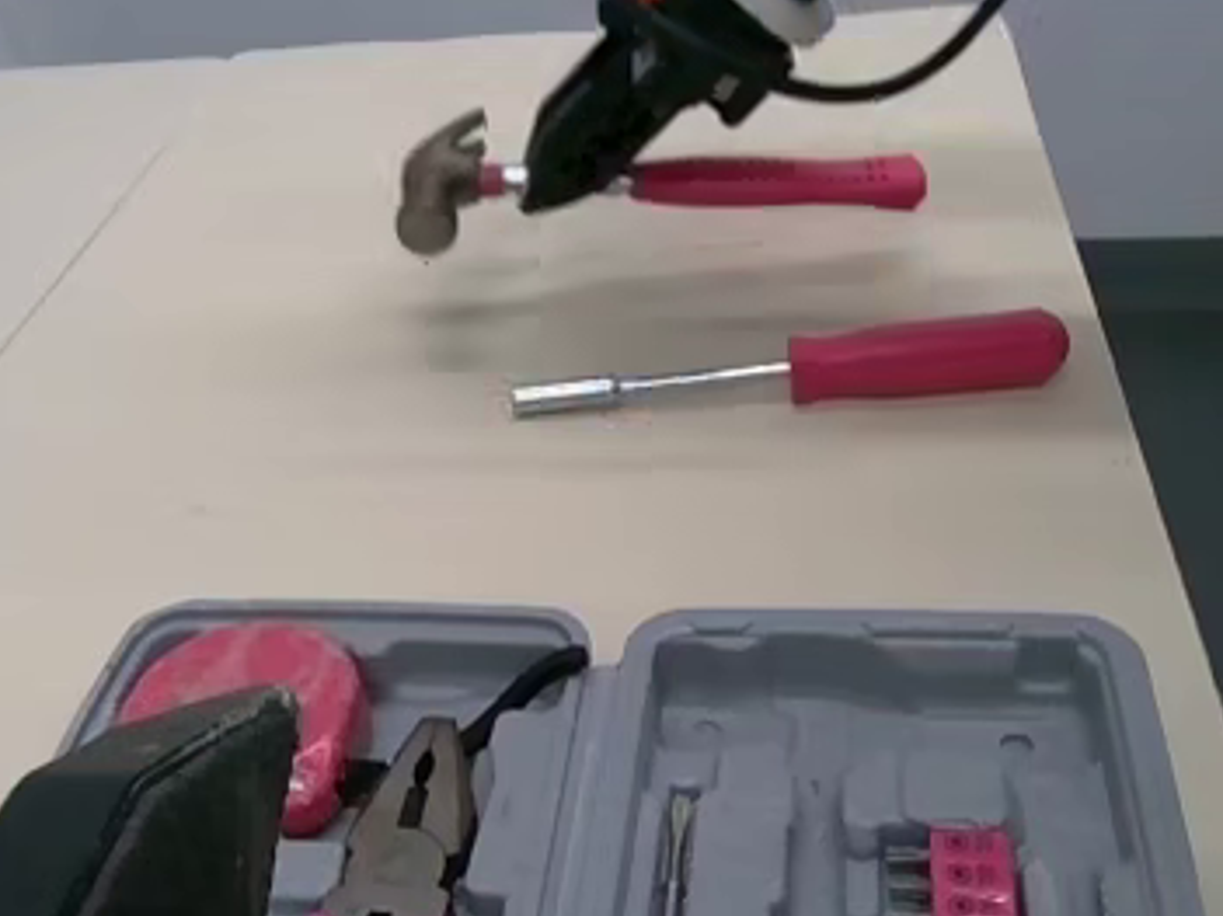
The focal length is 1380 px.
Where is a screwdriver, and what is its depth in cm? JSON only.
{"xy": [1012, 350], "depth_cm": 41.8}
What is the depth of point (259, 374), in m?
0.47
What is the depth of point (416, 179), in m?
0.46
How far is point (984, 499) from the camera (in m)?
0.39
